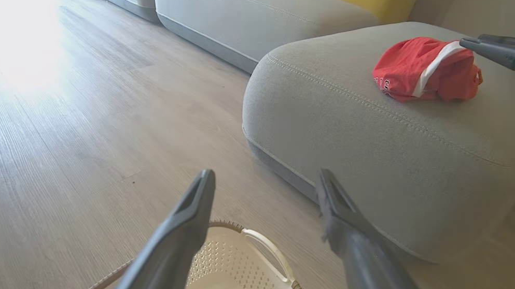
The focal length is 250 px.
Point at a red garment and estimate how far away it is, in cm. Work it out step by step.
Location: (425, 69)
Endpoints: (426, 37), (427, 99)
Size in pixels = sqrt((427 - 426)^2 + (99 - 37)^2) = 62 px
Actual size: about 10.9 cm
Distance = focal length * actual size / size in pixels = 250 * 10.9 / 62 = 44.0 cm
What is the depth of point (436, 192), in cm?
41.1
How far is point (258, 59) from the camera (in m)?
1.106
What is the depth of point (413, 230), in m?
0.462
